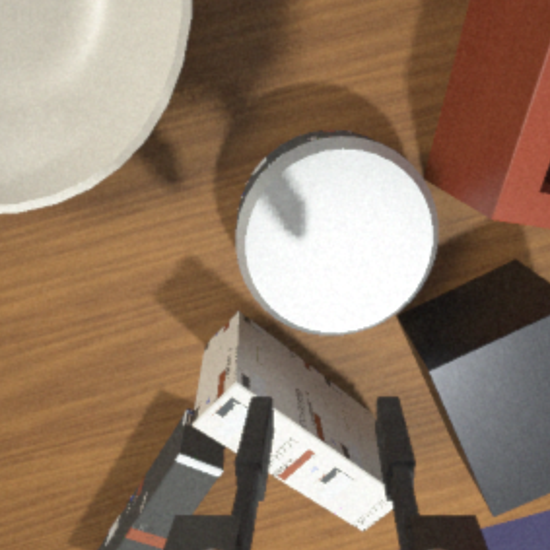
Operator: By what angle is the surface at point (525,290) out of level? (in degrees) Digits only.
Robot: 90
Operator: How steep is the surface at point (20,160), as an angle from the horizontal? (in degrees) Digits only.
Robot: 42
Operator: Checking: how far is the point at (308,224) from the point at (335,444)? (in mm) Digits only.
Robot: 95
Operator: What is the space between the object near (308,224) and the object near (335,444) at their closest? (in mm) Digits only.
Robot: 19
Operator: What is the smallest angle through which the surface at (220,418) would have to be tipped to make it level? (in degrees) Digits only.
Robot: 1
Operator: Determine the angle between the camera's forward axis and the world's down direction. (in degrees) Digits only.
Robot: 21
